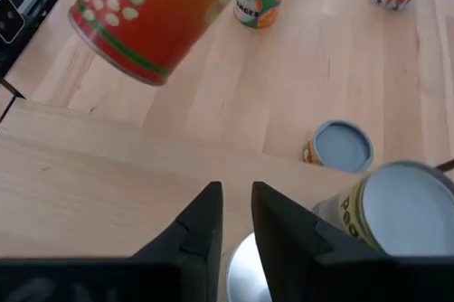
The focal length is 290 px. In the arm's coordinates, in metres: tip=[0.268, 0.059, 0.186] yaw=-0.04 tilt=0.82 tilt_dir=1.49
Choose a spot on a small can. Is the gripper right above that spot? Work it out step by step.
Small can: pixel (405, 212)
Where the gripper would land: (212, 253)
Error right in the image ≈ 0.110 m
Error up in the image ≈ 0.009 m
Image right, in the arm's axes = (cos(yaw), sin(yaw)) = (cos(-0.04), sin(-0.04)) = (0.999, -0.040)
Image up, in the arm's axes = (-sin(yaw), cos(yaw)) = (0.040, 0.999)
Move = error right * image right + error up * image up = 0.110 * (0.999, -0.040) + 0.009 * (0.040, 0.999) = (0.110, 0.005) m
Target = tip + move = (0.268, 0.059) + (0.110, 0.005) = (0.378, 0.064) m
Distance to move = sqrt(0.110^2 + 0.005^2) = 0.110 m
Lined up (within 0.02 m)? 0.110 >= 0.02, so no
